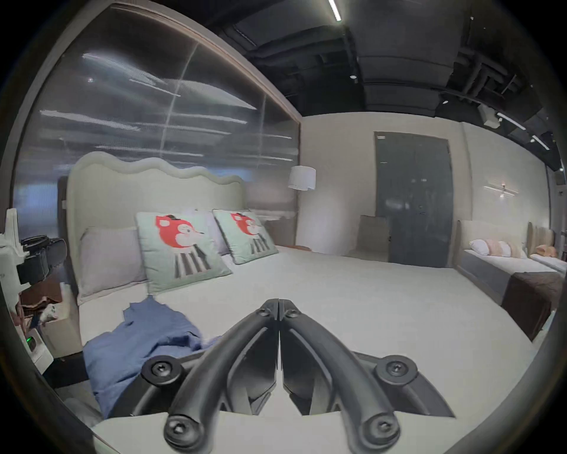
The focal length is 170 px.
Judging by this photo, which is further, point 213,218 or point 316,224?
point 316,224

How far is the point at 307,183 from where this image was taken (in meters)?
2.220

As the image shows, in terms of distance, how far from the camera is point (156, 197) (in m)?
0.876

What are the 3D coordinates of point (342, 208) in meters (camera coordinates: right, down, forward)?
(0.992, -0.327, 2.693)

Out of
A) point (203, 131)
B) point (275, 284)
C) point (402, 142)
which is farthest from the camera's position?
point (402, 142)

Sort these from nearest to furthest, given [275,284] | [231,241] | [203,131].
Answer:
1. [275,284]
2. [231,241]
3. [203,131]

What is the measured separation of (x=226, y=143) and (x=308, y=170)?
3.779 ft

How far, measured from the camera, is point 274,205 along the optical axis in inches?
92.74

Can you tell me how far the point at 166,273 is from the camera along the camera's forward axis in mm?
554

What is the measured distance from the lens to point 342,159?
103.81 inches

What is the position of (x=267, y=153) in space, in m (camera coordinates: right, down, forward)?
(-0.208, -1.004, 2.110)

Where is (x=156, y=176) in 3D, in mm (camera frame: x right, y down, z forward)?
(-834, -341, 869)

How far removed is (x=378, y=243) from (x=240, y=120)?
6.775ft

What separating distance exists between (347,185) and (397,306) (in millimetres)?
2440

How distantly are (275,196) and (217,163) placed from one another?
3.573ft

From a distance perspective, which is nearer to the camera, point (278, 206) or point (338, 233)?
point (278, 206)

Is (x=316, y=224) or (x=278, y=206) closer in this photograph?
(x=278, y=206)

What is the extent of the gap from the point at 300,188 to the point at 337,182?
2.719 feet

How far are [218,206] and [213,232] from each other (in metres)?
0.395

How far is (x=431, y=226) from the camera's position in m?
2.027

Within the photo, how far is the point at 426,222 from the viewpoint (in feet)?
6.785

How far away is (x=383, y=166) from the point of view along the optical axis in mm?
2329

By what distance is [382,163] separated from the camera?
91.74 inches
